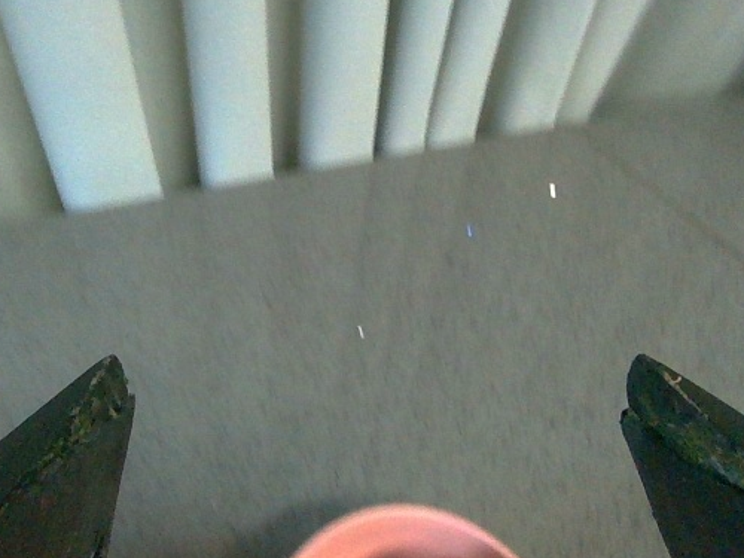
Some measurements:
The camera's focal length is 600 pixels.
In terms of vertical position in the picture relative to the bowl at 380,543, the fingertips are further up.
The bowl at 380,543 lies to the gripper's right.
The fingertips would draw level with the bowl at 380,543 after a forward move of 9.5 centimetres.
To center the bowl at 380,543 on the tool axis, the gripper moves 2.4 centimetres right and 19.9 centimetres down.
